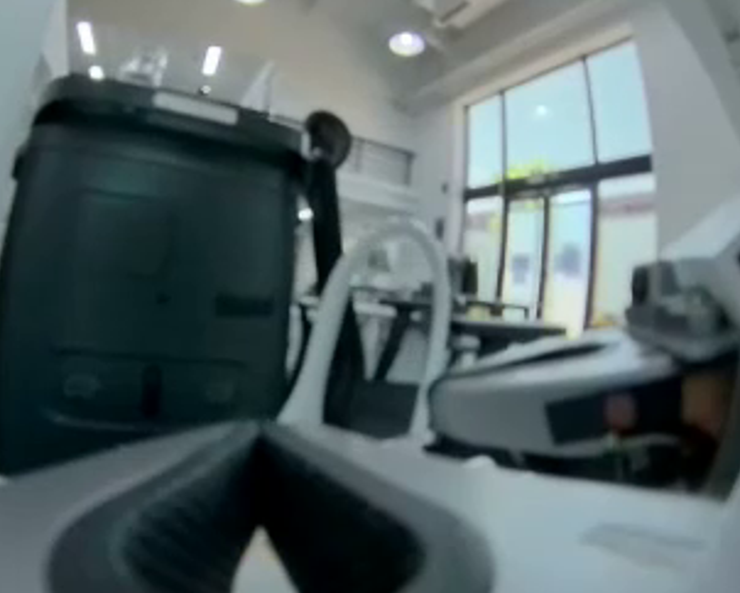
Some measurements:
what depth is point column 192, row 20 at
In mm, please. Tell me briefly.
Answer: In this image, the depth of point column 192, row 20 is roughly 4269 mm.
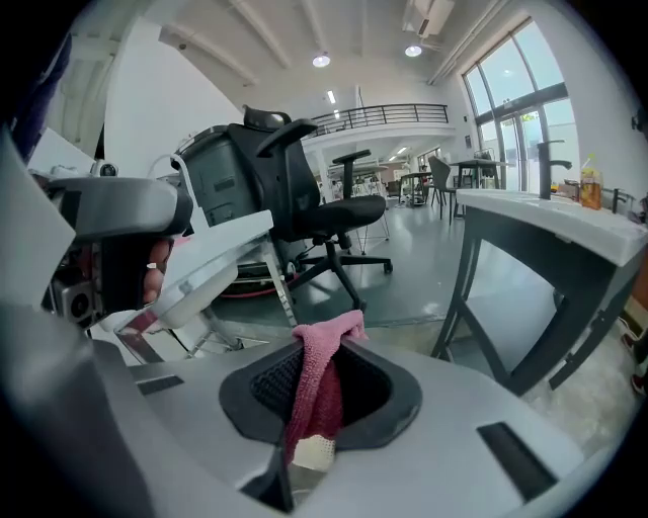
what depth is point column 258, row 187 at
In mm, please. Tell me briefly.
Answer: In this image, the depth of point column 258, row 187 is roughly 763 mm.
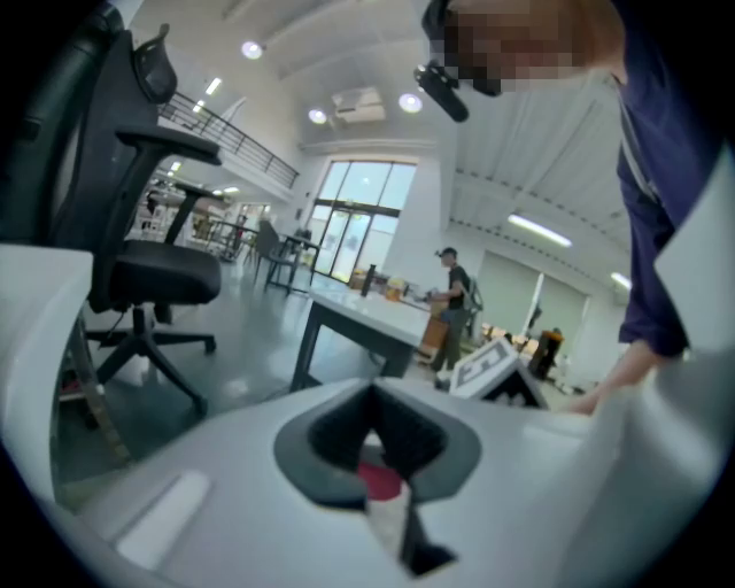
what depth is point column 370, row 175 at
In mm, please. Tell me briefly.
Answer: In this image, the depth of point column 370, row 175 is roughly 4816 mm.
